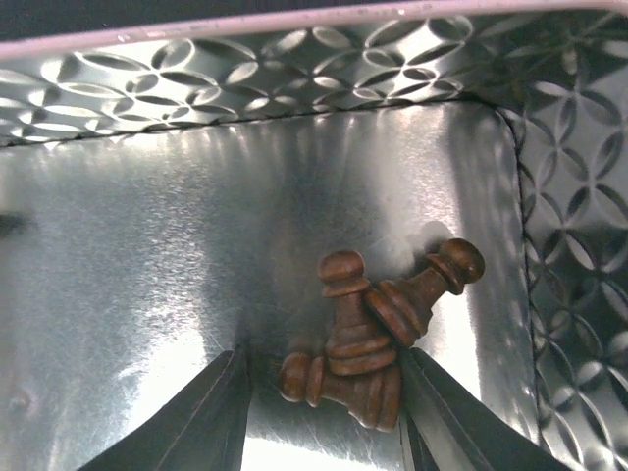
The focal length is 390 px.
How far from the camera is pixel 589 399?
79 millimetres

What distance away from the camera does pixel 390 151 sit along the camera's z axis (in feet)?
0.32

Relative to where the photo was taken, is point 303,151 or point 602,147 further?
point 303,151

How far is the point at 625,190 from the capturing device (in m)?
0.06

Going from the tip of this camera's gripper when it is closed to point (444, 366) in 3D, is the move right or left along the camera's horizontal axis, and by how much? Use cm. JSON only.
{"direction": "right", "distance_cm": 3.2}

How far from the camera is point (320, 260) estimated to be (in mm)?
99

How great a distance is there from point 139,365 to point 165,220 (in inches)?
1.52

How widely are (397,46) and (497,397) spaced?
89mm

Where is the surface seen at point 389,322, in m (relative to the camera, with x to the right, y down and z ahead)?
(0.018, 0.019, 0.086)

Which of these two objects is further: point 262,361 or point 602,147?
point 262,361

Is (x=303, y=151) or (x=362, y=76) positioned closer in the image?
(x=362, y=76)

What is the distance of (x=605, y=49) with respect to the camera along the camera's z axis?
0.195 feet

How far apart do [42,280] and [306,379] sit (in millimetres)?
73

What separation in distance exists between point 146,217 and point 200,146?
2.3 centimetres

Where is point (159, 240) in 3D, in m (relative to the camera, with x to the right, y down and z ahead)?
(-0.039, 0.001, 0.099)

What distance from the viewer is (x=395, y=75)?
0.247 ft

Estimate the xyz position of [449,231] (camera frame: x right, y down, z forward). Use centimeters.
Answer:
(3.6, -0.1, 9.8)

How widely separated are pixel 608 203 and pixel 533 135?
26 mm

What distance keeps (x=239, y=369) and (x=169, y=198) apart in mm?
46

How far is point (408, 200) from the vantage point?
9.8 cm

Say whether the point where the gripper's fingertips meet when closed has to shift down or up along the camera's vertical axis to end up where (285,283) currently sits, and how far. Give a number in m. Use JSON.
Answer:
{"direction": "up", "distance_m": 0.021}

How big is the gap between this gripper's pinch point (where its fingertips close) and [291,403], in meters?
0.01

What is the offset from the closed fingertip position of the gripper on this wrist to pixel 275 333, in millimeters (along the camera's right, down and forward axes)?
(-12, -8, 4)

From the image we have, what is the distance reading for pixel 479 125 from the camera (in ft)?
0.32

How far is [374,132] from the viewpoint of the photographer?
0.319 feet
